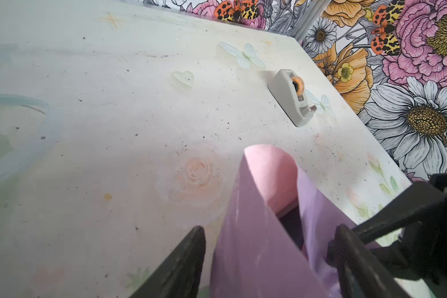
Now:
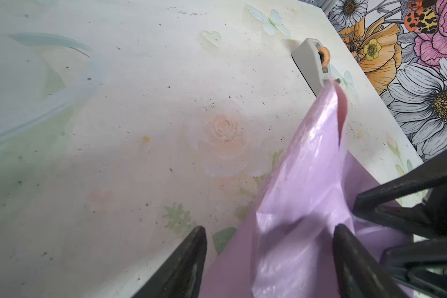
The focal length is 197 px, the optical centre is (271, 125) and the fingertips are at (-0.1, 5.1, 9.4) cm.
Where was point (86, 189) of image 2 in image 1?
[31, 269]
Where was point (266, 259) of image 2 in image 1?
out of view
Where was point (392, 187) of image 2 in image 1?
[362, 231]
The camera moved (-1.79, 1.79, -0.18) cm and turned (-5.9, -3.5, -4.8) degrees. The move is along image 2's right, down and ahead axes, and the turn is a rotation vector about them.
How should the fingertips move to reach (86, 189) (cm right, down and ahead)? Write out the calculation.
In image 1: (31, 269)
Lens distortion: small, but non-square pixels can throw off triangulation
Estimated depth ≈ 16.1 cm
Right of the camera ≈ -15.2 cm
Down from the camera ≈ 4.9 cm
From the fingertips = (right, down, depth) − fingertips = (-15.2, 4.9, 16.1) − (-0.1, 5.1, 9.4) = (-15.1, -0.2, 6.7) cm
Would closing now pinch that exact spot? no
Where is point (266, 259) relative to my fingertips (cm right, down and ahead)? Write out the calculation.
In image 1: out of view, so can't triangulate
Estimated depth ≈ 8.2 cm
Right of the camera ≈ -0.2 cm
Down from the camera ≈ 5.2 cm
From the fingertips = (right, down, depth) − fingertips = (-0.2, 5.2, 8.2) − (-0.1, 5.1, 9.4) = (-0.1, 0.1, -1.2) cm
Would closing now pinch that exact spot? yes
